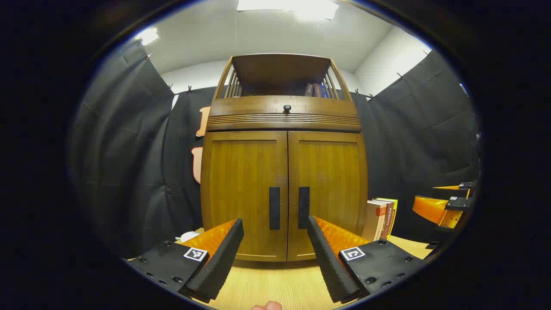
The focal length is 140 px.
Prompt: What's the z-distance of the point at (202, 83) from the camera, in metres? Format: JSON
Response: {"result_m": 1.255}

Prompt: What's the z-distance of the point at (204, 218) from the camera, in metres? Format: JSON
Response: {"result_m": 0.376}

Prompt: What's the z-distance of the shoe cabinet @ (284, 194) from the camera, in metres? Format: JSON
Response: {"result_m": 0.397}

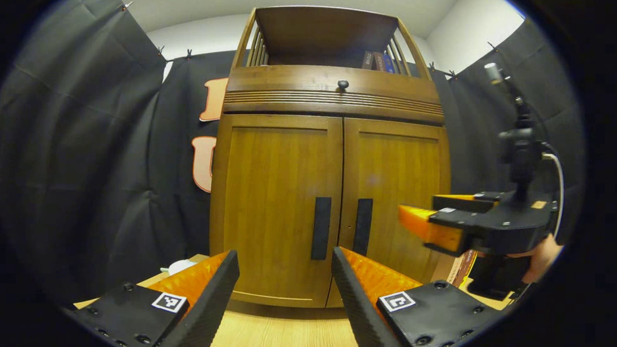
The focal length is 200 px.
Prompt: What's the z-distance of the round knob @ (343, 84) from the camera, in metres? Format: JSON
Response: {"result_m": 0.410}

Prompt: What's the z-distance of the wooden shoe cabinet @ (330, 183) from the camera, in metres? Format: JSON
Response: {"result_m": 0.413}

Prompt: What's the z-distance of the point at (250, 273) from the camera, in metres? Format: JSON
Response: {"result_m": 0.406}

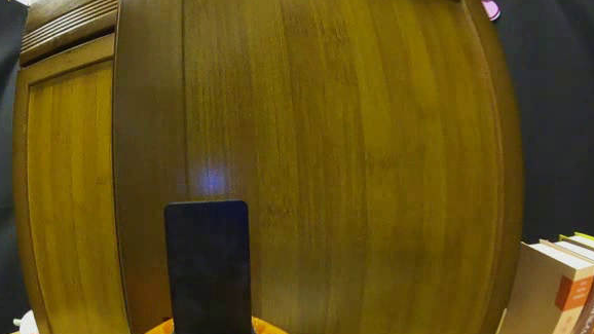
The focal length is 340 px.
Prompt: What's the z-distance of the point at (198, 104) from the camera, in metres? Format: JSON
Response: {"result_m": 0.189}

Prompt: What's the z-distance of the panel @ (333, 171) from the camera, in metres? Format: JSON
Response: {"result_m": 0.220}

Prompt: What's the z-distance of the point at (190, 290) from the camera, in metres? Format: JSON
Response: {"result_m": 0.112}

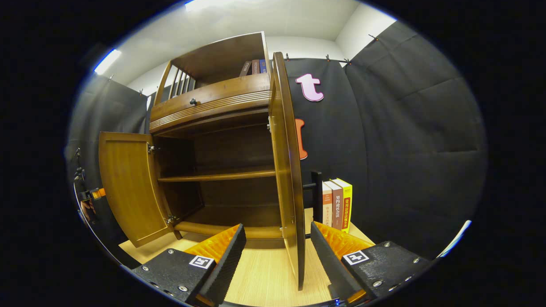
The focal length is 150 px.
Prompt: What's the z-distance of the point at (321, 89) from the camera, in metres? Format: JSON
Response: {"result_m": 1.008}

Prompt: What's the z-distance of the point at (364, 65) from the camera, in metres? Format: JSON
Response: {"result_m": 0.784}

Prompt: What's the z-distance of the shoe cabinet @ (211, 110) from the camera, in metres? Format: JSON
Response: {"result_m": 0.465}

